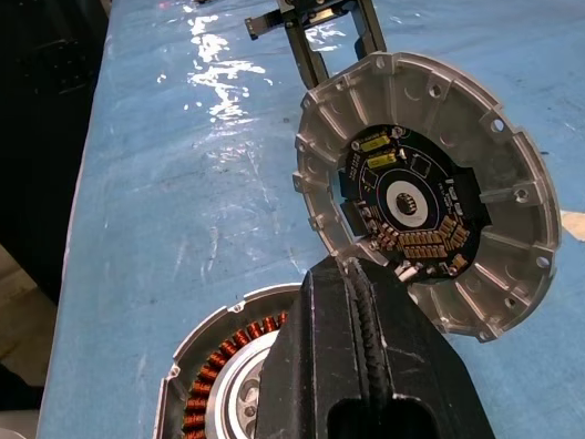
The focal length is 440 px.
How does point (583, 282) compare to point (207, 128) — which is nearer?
point (583, 282)

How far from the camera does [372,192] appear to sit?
0.148 m

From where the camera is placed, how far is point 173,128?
0.381 meters

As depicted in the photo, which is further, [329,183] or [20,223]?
[20,223]

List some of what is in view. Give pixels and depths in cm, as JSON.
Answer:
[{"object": "lid", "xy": [431, 202], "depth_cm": 13.0}]

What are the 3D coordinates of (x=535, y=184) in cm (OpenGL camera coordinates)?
(5.4, 0.8, -9.8)

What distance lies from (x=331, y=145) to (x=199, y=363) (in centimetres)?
9.7

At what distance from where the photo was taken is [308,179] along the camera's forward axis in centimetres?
16.2

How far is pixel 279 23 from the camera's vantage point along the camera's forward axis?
21.6cm

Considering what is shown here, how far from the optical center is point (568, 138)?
0.292 meters

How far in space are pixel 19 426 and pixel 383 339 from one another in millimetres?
350

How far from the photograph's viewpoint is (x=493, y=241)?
113 millimetres

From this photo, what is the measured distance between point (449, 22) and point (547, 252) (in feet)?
1.497

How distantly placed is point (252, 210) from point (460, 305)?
0.167 m

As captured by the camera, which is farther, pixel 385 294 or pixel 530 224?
pixel 530 224

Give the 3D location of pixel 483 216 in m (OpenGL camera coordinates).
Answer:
(0.050, 0.001, -0.116)

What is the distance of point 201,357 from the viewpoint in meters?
0.171

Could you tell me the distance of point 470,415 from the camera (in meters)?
0.059
